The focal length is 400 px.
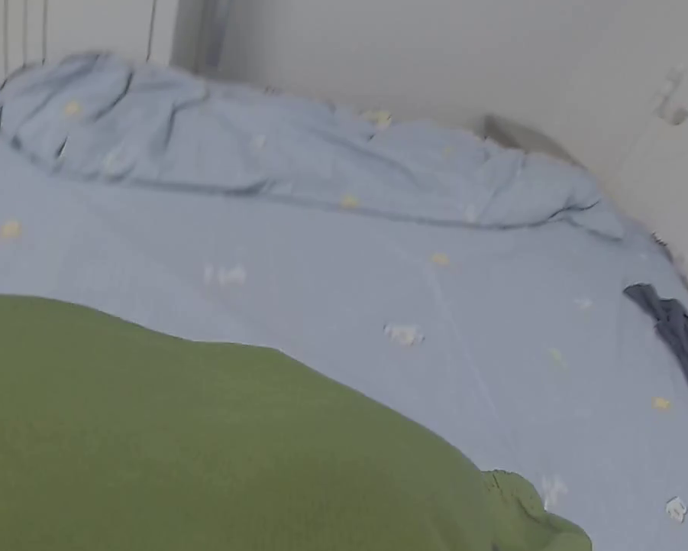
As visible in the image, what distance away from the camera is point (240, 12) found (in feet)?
4.30

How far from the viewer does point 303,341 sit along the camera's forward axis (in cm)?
42.7

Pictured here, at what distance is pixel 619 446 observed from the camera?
0.40 metres

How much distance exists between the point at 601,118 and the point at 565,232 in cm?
91.1

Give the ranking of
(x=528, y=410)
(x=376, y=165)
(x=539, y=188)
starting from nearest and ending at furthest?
(x=528, y=410) → (x=376, y=165) → (x=539, y=188)

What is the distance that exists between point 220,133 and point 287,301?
1.203 feet

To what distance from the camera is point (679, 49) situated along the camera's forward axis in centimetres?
104.4

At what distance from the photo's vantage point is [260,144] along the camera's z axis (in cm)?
68.1

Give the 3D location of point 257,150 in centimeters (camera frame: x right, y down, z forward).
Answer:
(-14.6, -20.7, 66.3)

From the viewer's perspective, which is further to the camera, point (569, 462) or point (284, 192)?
point (284, 192)

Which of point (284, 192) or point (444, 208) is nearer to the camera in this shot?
point (284, 192)

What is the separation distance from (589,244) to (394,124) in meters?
0.58

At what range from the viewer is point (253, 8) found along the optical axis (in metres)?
1.31

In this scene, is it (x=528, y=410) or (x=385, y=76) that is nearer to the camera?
(x=528, y=410)

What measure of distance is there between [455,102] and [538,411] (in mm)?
1542

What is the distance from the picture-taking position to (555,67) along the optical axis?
1.55 meters

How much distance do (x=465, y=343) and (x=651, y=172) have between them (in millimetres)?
1244

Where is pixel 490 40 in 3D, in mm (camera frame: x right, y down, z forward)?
(553, -993, 1458)

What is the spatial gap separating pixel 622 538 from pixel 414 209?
1.986ft

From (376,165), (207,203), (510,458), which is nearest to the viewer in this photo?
(510,458)

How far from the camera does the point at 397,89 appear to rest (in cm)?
157.3

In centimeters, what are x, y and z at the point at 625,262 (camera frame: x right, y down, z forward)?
(73.8, -5.7, 88.1)

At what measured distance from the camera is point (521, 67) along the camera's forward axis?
154.3 centimetres
